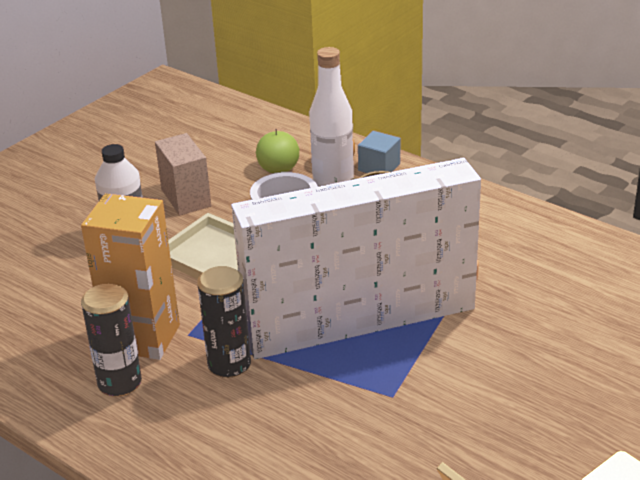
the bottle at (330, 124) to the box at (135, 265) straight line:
0.40 meters
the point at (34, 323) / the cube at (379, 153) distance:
0.56 meters
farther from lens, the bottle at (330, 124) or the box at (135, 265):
the bottle
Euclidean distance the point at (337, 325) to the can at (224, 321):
0.16 meters
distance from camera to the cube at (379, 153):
1.73 meters
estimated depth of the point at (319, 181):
1.68 meters
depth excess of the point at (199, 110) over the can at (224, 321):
0.60 meters
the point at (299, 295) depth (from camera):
1.39 meters
